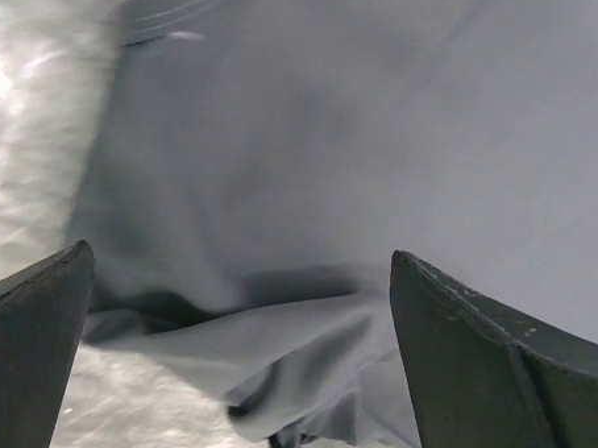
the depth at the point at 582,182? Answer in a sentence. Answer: The distance between the lens and the point at 582,182 is 27.3 cm.
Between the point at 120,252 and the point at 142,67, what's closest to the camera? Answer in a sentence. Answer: Of the two, the point at 120,252 and the point at 142,67, the one nearest the camera is the point at 142,67.
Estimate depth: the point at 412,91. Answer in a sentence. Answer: The depth of the point at 412,91 is 20.9 cm.
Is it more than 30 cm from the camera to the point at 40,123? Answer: No.
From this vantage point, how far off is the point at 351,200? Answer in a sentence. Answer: In camera coordinates, the point at 351,200 has a depth of 22.6 cm.
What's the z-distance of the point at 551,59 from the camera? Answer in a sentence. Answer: The point at 551,59 appears at a camera distance of 22.5 cm.
